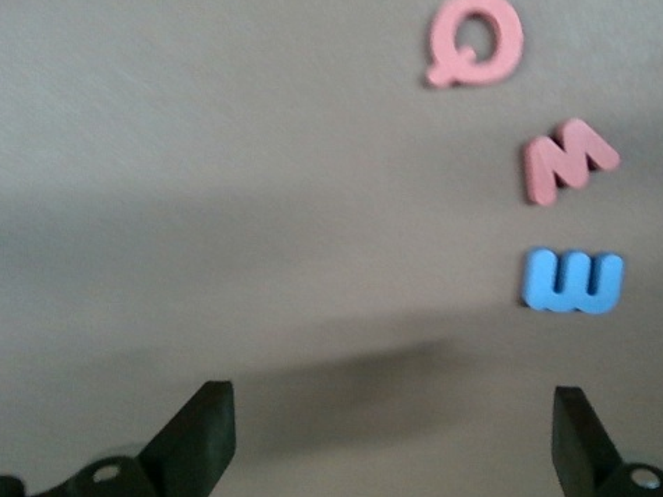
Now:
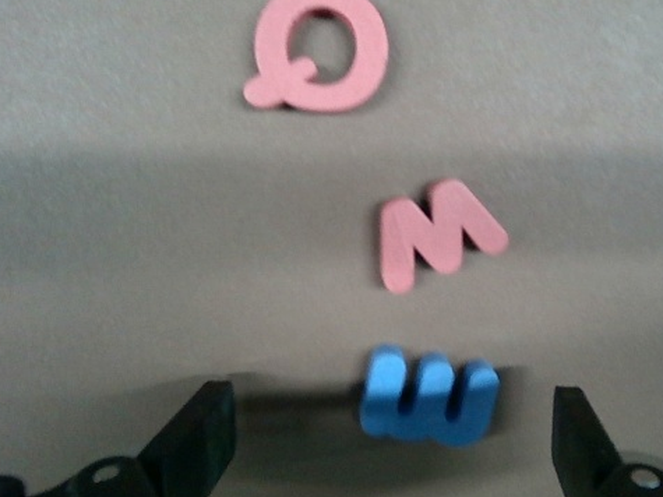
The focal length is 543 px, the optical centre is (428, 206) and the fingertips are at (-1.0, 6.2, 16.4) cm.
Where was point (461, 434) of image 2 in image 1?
[600, 305]
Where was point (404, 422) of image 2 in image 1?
[557, 299]
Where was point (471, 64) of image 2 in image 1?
[577, 35]
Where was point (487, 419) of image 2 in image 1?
[618, 292]
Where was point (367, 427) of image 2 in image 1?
[532, 304]
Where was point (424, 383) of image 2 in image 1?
[569, 269]
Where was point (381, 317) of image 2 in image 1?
[533, 226]
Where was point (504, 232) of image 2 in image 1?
[616, 153]
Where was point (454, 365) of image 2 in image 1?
[589, 255]
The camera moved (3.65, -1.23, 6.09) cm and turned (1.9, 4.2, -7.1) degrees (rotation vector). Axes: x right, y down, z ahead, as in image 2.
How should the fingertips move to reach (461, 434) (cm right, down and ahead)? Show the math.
Match in image 1: (600, 305)
Lens distortion: small
Without the rotation = (600, 305) rotated by (-1.9, -4.2, 7.1) degrees = (544, 339)
Disparity in y = 339 - 434 = -95 px
Pixels from centre = 339 - 206 = 133 px
Depth = (focal length * move down - pixels from centre * move ahead) / disparity = (543 * (-1.23) - 133 * 6.09) / (-95) = (-667.89 - 809.97) / (-95) = -1477.86 / (-95) = 15.6 cm
Right of the camera = (x - centre x) * depth / focal length = (461 - 428) * 15.6 / 543 = 0.9 cm
Down from the camera = (y - centre y) * depth / focal length = (434 - 206) * 15.6 / 543 = 6.6 cm
Offset = (right, down, depth) - fingertips = (0.9, 6.6, 15.6) - (-1.0, 6.2, 16.4) = (1.9, 0.4, -0.8) cm
Between the fingers? yes
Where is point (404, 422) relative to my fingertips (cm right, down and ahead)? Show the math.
Match in image 1: (557, 299)
Lens distortion: small
Without the rotation = (557, 299) rotated by (-1.9, -4.2, 7.1) degrees = (503, 329)
Disparity in x = 503 - 404 = 99 px
Pixels from centre = 503 - 428 = 75 px
Depth = (focal length * move right - pixels from centre * move ahead) / disparity = (543 * 3.65 - 75 * 6.09) / 99 = (1981.95 - 456.75) / 99 = 1525.2 / 99 = 15.4 cm
Right of the camera = (x - centre x) * depth / focal length = (404 - 428) * 15.4 / 543 = -0.7 cm
Down from the camera = (y - centre y) * depth / focal length = (422 - 206) * 15.4 / 543 = 6.1 cm
Offset = (right, down, depth) - fingertips = (-0.7, 6.1, 15.4) - (-1.0, 6.2, 16.4) = (0.3, -0.1, -1.0) cm
Between the fingers? yes
